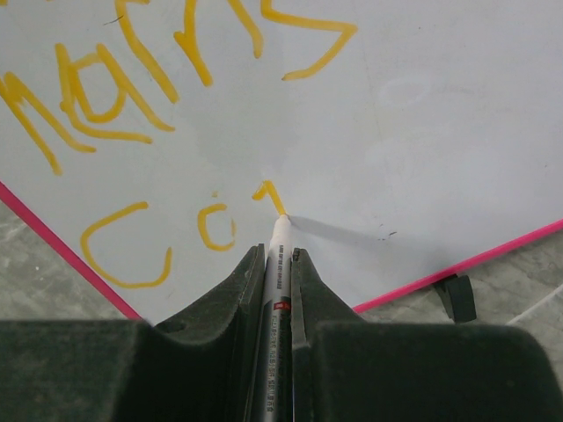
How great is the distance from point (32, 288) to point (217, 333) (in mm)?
328

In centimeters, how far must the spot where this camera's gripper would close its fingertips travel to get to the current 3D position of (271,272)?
1.9

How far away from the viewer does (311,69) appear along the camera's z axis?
0.154 m

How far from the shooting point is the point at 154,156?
0.551 feet

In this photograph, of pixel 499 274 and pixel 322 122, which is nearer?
pixel 322 122

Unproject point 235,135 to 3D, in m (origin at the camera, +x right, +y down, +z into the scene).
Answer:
(-0.020, -0.033, 0.166)

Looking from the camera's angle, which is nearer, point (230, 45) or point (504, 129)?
point (230, 45)

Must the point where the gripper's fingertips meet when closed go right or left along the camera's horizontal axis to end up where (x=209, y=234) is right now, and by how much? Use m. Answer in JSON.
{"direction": "left", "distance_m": 0.035}

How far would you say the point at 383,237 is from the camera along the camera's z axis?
0.203m

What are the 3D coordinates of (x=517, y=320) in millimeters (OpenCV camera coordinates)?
(143, 66, 225)

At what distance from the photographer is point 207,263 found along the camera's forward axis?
201 mm

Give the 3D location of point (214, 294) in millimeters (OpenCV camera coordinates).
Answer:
(-17, 21, 96)

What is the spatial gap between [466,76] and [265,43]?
0.287 ft

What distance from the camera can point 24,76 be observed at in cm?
14.8

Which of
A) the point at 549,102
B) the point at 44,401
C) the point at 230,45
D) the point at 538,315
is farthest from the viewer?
the point at 538,315

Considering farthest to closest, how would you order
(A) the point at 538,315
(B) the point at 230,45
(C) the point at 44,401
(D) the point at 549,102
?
(A) the point at 538,315 > (D) the point at 549,102 > (B) the point at 230,45 > (C) the point at 44,401

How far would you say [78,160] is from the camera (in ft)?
0.546

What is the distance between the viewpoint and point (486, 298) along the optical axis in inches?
9.15

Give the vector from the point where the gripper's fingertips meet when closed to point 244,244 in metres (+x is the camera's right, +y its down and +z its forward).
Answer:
(-0.018, -0.001, 0.048)

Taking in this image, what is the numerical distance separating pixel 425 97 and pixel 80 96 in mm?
143

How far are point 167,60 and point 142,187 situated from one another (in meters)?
0.058

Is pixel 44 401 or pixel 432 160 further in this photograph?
pixel 432 160

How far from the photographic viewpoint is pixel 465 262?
0.219 meters

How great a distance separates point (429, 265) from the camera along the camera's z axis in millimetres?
217

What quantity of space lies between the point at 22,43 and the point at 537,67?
8.21 inches

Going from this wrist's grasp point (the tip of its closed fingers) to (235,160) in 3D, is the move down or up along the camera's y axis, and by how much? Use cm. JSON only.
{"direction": "up", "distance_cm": 4.1}

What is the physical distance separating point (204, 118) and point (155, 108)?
20 mm
